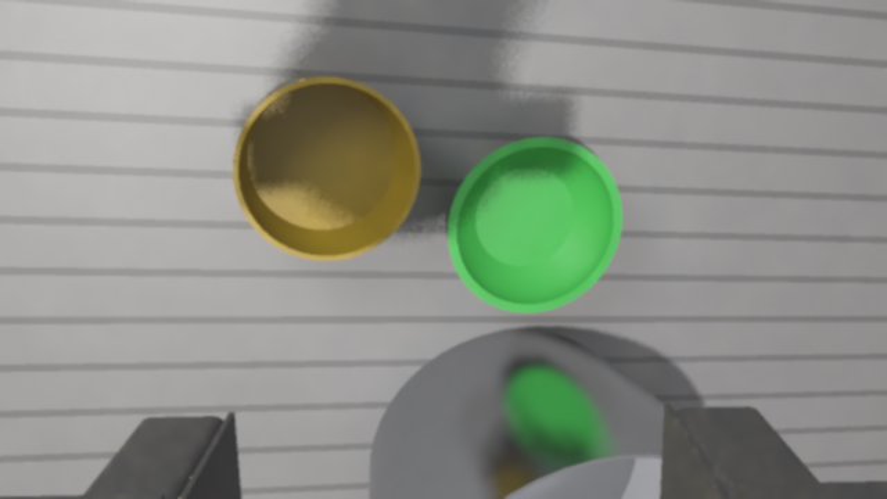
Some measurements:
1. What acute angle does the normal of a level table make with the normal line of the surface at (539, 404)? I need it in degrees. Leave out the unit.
88
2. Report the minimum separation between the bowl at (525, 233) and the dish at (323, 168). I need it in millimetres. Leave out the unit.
20
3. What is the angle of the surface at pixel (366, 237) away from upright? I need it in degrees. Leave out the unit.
7
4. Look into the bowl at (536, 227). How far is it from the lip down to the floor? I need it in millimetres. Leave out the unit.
18
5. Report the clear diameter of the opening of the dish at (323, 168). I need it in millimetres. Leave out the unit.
75
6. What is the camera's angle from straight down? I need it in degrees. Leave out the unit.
21
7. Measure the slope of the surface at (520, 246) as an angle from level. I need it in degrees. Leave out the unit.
0
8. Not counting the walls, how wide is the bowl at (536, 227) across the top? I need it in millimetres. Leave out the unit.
77
